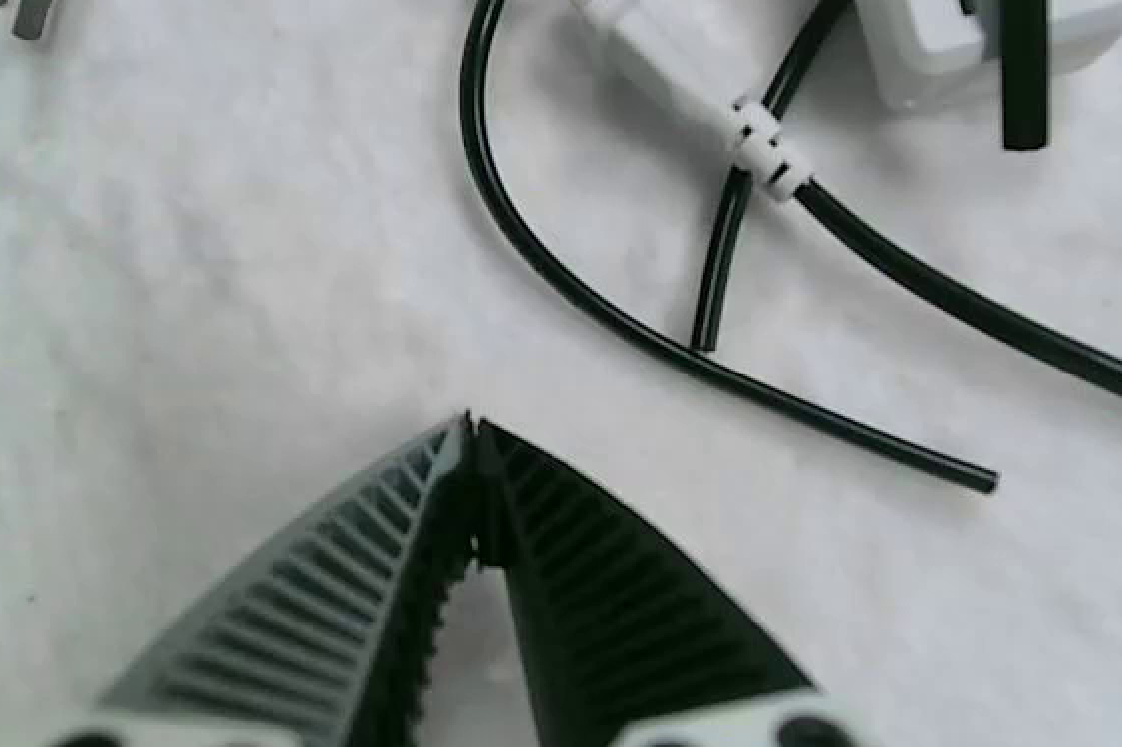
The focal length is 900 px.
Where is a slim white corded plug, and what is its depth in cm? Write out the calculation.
Location: (644, 34)
Edges: (636, 84), (704, 35)
Apparent size = sqrt((704 - 636)^2 + (84 - 35)^2) = 84 px
Real size: about 1.1 cm
Depth = focal length * real size / apparent size = 900 * 1.1 / 84 = 11.8 cm
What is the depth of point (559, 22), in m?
0.134
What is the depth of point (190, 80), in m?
0.150
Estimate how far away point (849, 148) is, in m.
0.123
